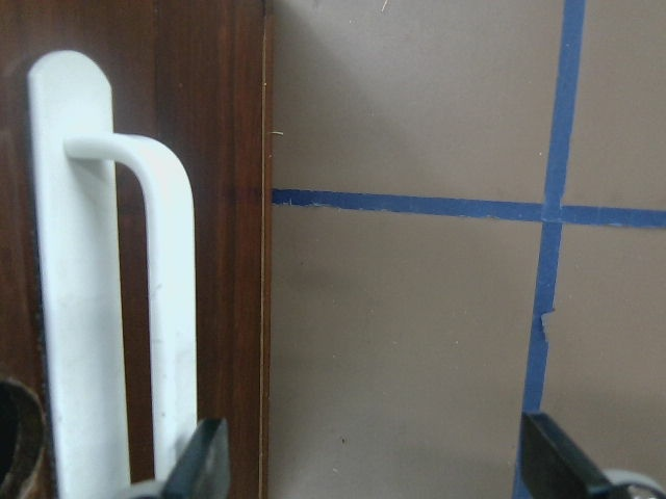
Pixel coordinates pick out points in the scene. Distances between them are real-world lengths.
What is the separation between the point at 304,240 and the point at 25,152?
0.596 ft

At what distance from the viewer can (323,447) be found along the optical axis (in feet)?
1.022

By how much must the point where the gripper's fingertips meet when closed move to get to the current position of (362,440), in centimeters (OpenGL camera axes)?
(0.4, -6.2, -14.4)

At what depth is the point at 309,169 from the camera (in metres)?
0.287

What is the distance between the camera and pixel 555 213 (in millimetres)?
256

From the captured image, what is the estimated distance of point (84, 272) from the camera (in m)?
0.140

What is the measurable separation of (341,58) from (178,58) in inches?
4.37

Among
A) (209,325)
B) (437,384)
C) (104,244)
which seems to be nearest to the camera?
(104,244)

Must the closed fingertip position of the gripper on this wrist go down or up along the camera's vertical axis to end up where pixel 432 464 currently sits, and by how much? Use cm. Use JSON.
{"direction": "down", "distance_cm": 7.3}

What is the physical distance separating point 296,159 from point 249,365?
0.410 feet

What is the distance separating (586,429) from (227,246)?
0.222 m

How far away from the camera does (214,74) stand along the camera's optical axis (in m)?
0.217

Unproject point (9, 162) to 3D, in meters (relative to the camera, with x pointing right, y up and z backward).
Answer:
(-0.083, 0.021, -0.120)

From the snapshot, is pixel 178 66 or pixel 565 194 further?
pixel 565 194

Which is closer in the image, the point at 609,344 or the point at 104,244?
the point at 104,244

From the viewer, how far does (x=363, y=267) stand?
0.287m

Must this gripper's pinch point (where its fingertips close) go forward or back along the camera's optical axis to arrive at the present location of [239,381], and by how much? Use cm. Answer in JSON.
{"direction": "forward", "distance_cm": 11.0}

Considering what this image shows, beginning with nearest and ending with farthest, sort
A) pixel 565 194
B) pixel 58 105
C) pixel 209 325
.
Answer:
pixel 58 105 < pixel 209 325 < pixel 565 194

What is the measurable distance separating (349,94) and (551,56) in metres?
0.107

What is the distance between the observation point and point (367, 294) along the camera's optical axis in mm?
289

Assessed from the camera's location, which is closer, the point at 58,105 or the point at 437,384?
the point at 58,105

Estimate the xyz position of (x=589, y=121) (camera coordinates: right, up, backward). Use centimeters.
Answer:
(12.8, 6.4, -24.5)

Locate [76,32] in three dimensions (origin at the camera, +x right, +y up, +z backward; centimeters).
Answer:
(-7.5, 6.2, -13.7)

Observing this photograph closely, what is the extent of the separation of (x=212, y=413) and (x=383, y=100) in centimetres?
19.0

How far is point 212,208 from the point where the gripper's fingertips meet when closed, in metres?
0.124

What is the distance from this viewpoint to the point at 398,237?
0.279 metres

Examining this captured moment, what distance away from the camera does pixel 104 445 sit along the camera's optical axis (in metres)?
0.153
